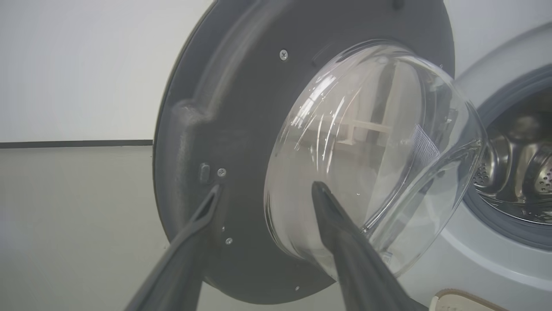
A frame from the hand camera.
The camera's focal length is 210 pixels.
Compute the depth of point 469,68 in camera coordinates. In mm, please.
368 mm.
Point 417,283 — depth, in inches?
22.1 in.
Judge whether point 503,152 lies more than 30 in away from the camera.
No.
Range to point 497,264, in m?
0.428 m.
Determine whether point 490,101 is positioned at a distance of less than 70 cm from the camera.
Yes.
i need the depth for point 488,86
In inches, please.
14.3 in.
